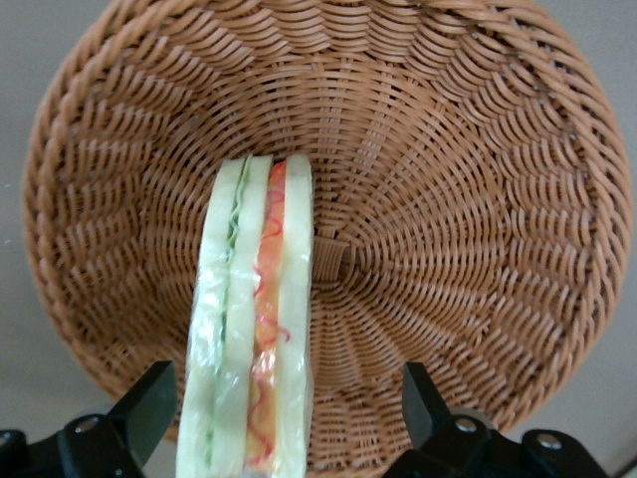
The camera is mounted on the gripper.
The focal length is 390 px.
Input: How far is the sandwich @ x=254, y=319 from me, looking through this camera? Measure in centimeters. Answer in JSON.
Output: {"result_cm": 15.9}
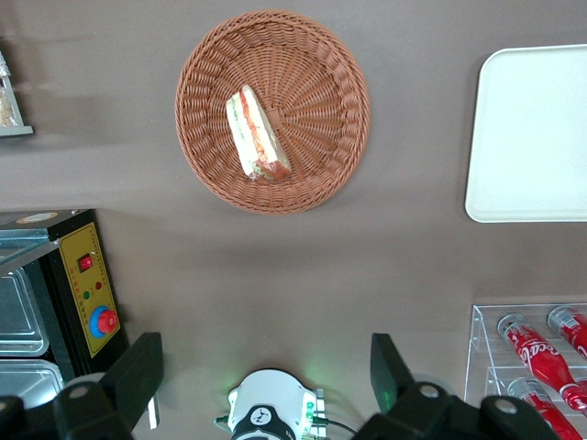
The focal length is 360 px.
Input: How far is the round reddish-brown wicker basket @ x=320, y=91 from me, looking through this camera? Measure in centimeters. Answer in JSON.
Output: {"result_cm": 55.6}
